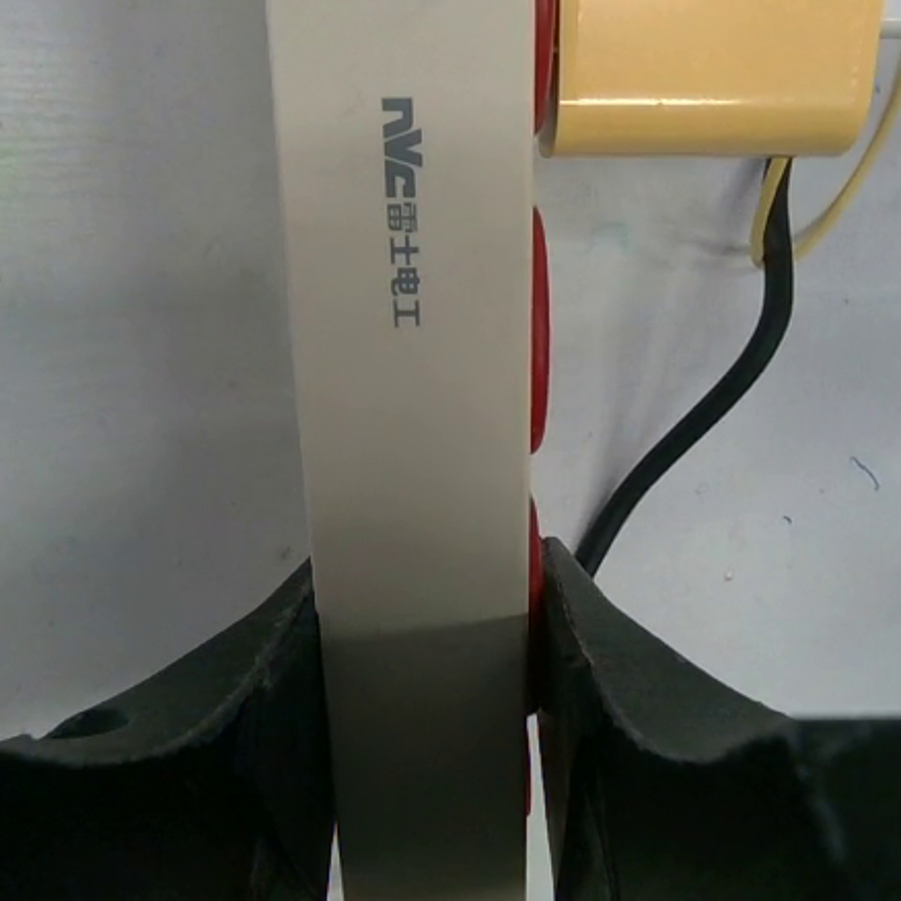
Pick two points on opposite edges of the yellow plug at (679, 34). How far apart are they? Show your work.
Actual size ≈ 4.3 cm
Edges: (560, 34), (879, 34)
Size in the image = 879 - 560 = 319 px
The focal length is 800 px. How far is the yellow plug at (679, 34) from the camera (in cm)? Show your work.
Distance from the camera = focal length × actual size / size in the image = 800 × 4.3 / 319 = 10.8 cm
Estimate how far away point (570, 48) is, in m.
0.101
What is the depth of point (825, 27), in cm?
10.4
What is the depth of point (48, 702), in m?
0.157
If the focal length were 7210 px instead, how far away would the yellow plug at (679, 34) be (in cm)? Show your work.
Distance from the camera = focal length × actual size / size in the image = 7210 × 4.3 / 319 = 97.2 cm
